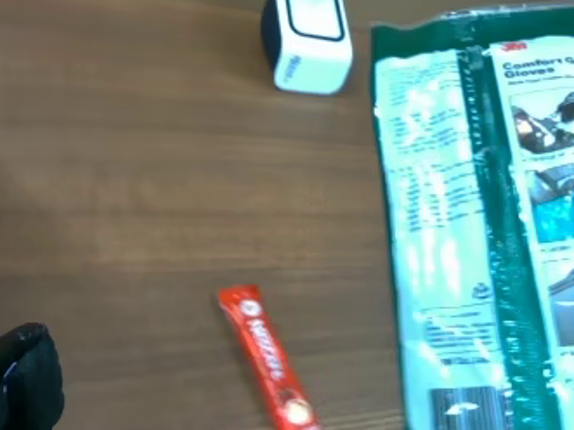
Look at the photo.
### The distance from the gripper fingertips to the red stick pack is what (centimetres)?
32.4

